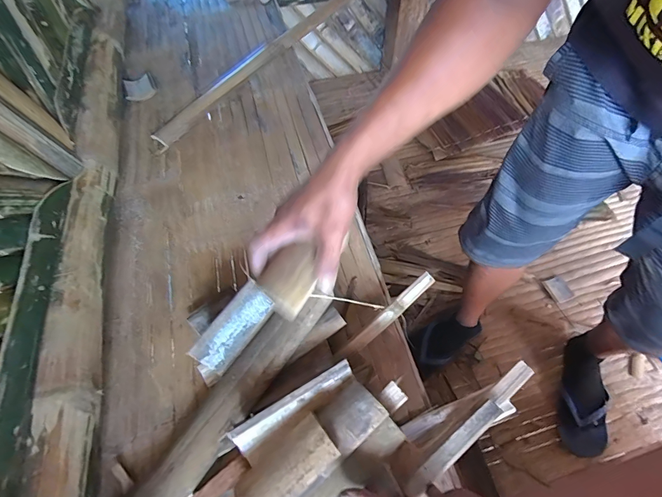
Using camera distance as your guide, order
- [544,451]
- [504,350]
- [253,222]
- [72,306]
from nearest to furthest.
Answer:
[72,306]
[253,222]
[544,451]
[504,350]

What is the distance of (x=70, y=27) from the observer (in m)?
0.741

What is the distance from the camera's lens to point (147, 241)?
0.648 m

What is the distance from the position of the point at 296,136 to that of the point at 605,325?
777 millimetres

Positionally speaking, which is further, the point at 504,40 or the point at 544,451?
the point at 544,451

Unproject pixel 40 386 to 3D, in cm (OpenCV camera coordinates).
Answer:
(-33.6, 15.9, 41.7)

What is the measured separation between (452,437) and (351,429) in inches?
6.07

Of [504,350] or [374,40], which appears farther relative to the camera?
[374,40]

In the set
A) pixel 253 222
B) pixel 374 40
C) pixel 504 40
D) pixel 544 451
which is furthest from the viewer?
pixel 374 40

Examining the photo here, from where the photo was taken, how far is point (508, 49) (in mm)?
338

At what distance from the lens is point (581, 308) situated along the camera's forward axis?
3.475ft

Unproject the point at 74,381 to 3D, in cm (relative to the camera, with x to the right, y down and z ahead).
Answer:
(-31.3, 16.2, 43.9)

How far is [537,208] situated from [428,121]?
32.1 centimetres

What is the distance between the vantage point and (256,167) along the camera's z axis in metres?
0.740

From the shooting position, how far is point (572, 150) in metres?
0.503

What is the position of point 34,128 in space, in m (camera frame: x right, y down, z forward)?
(-0.439, -0.177, 0.534)

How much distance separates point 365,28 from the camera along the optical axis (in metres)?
1.611

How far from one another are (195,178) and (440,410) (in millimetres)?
598

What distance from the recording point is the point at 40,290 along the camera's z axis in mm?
453

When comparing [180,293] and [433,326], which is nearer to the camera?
[180,293]

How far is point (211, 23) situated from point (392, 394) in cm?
109.3

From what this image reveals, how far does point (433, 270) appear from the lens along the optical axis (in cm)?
110.7

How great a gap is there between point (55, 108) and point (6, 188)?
0.219 m
